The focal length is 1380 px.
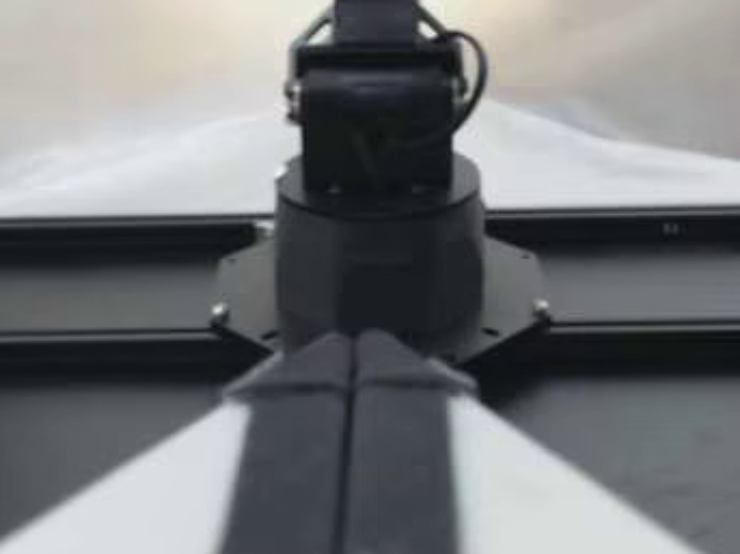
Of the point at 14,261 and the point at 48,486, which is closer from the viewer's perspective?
the point at 48,486

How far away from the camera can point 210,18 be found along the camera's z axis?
1120 millimetres

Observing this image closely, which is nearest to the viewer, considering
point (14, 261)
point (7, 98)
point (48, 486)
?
point (48, 486)

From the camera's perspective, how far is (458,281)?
0.792m

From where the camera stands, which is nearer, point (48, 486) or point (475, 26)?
point (48, 486)

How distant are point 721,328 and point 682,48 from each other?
1.255 feet

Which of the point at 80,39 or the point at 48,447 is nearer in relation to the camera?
the point at 48,447

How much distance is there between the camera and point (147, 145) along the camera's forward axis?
1140 millimetres

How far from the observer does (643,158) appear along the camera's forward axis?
44.79 inches

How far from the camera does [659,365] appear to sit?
2.667 ft

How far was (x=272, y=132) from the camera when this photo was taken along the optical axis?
3.775ft

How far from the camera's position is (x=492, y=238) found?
90.7 cm

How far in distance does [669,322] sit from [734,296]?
0.081m

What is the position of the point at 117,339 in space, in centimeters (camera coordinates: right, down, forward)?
(-15.0, 3.7, 81.5)

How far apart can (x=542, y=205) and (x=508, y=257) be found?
120 mm

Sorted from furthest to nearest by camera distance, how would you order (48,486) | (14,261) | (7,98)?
(7,98)
(14,261)
(48,486)

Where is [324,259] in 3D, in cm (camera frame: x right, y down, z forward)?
(-2.5, -0.9, 76.8)

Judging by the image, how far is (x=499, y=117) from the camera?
3.942 feet

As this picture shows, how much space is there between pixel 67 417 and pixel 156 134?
0.425m

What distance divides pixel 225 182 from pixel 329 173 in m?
0.307

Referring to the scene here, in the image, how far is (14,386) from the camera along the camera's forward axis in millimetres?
803

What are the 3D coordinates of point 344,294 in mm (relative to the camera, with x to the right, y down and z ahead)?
(-15, 10, 771)

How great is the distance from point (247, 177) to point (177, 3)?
6.15 inches
